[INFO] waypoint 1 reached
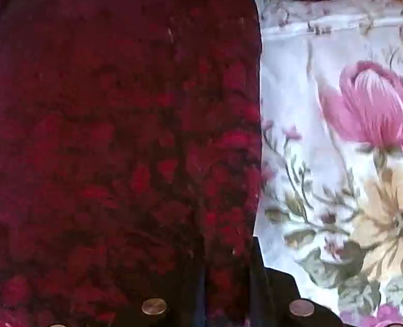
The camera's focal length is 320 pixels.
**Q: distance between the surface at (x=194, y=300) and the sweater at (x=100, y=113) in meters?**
0.146

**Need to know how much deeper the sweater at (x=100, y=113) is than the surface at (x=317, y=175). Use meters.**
0.062

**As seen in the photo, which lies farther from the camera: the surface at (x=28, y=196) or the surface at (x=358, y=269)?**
surface at (x=28, y=196)

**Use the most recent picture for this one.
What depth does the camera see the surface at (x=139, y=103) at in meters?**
0.188

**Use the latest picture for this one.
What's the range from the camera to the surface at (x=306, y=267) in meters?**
0.128

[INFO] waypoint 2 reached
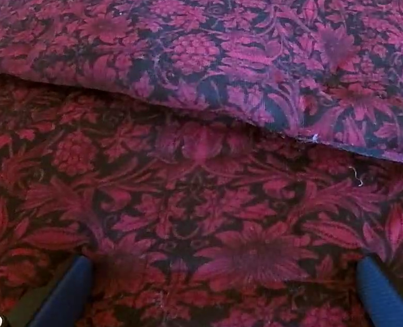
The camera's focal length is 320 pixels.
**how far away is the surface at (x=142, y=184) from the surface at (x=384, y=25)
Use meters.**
0.165

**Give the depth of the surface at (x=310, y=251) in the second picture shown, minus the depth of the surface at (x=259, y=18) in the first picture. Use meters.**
-0.085

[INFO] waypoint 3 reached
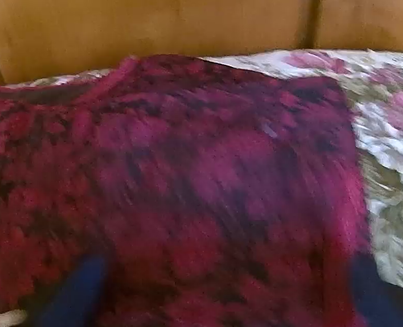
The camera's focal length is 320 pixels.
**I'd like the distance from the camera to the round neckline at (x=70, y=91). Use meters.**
0.213

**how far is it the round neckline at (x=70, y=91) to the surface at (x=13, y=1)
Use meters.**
0.194

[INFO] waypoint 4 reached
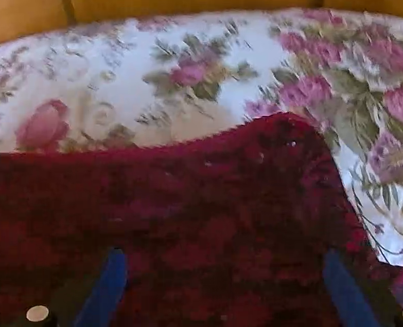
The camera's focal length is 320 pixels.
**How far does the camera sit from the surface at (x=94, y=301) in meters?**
0.085

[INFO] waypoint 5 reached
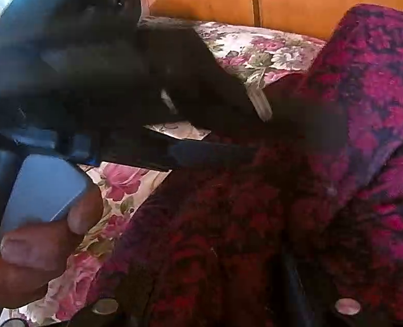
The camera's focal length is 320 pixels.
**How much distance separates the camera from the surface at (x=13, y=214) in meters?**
0.107

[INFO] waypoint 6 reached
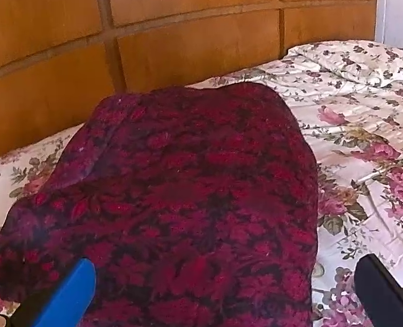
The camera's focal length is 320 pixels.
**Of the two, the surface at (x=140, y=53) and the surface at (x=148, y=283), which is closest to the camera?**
surface at (x=148, y=283)

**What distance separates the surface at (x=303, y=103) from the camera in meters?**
0.521

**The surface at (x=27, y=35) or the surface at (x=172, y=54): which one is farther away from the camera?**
surface at (x=172, y=54)

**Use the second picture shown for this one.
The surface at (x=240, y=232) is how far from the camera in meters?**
0.107

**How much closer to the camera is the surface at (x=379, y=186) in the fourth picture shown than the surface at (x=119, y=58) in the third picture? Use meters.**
0.145

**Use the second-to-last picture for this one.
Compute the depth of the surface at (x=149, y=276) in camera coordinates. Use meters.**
0.097

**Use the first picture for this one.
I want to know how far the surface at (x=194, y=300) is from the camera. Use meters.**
0.089

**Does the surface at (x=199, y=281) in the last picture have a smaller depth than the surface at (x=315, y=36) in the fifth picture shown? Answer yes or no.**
Yes

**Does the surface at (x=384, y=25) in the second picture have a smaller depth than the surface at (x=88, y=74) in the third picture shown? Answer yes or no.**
Yes

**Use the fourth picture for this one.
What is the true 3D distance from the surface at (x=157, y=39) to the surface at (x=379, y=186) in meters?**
0.271

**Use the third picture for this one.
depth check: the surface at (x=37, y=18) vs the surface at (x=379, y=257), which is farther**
surface at (x=37, y=18)

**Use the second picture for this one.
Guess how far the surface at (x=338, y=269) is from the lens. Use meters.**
0.099

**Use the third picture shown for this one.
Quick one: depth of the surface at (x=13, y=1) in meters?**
0.282

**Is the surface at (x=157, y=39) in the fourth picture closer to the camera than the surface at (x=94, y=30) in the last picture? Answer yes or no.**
Yes

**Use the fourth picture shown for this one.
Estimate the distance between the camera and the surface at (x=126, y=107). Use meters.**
0.268

